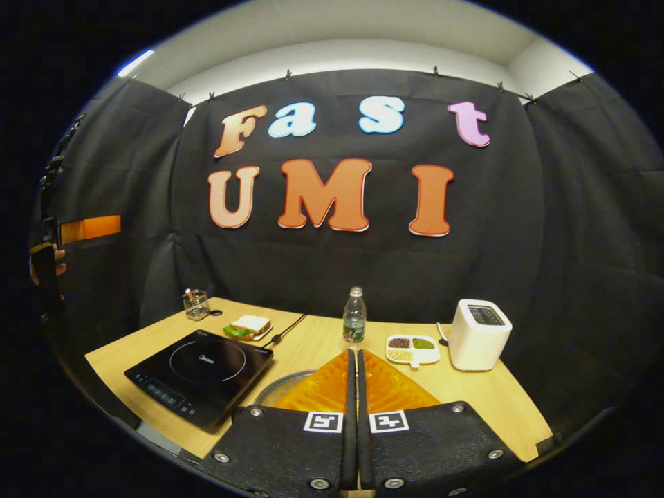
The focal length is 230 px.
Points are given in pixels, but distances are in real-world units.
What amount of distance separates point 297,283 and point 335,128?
748 millimetres

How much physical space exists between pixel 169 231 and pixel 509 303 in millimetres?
1774

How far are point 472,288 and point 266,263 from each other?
87.9 cm

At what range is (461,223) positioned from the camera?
0.768 m

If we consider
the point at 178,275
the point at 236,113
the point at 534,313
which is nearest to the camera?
the point at 534,313

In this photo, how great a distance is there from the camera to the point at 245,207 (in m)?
0.899

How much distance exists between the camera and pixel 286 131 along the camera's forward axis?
2.709 ft

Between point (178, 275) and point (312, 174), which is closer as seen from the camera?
point (312, 174)

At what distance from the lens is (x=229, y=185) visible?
898 mm

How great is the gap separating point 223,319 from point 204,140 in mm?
988

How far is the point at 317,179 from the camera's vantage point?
2.684ft

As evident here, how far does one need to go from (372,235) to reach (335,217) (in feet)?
0.524

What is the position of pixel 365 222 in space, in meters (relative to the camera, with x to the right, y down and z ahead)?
(0.126, -0.115, 0.829)

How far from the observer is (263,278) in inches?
36.44

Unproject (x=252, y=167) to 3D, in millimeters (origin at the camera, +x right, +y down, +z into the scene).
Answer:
(-353, -404, 869)

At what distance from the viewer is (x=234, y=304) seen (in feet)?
2.991

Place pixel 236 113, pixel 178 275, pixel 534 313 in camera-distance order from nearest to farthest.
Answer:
pixel 534 313, pixel 236 113, pixel 178 275

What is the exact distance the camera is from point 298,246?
0.879m

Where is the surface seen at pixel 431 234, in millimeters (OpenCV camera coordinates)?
(383, -67, 797)

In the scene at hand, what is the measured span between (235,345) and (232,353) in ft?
0.134

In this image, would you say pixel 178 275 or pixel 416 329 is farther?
pixel 178 275

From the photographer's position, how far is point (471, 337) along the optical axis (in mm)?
404

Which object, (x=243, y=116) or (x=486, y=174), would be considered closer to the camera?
(x=486, y=174)
